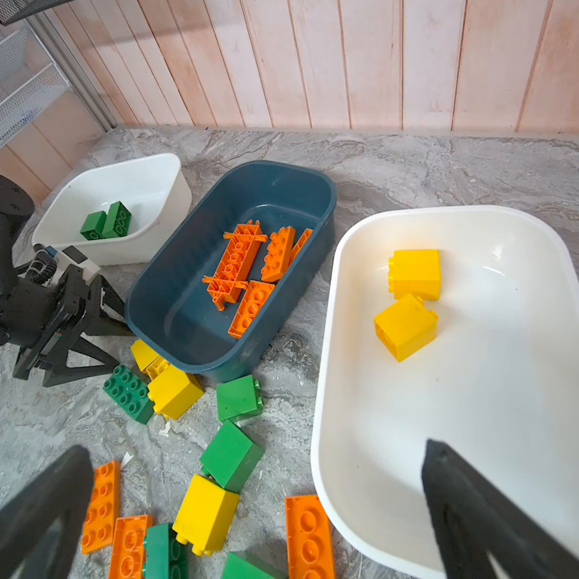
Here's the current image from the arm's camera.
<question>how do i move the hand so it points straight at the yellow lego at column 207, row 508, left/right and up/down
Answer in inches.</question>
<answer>left 1.3 in / down 7.3 in</answer>
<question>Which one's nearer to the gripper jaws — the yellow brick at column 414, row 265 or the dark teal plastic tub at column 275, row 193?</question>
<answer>the yellow brick</answer>
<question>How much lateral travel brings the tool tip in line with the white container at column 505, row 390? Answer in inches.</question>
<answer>right 7.7 in</answer>
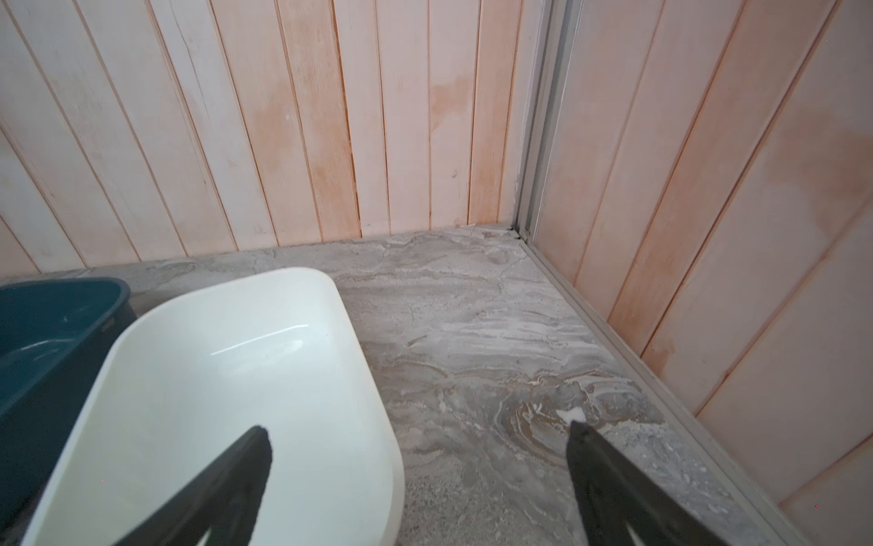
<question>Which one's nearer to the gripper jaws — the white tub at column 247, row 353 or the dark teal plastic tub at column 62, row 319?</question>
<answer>the white tub</answer>
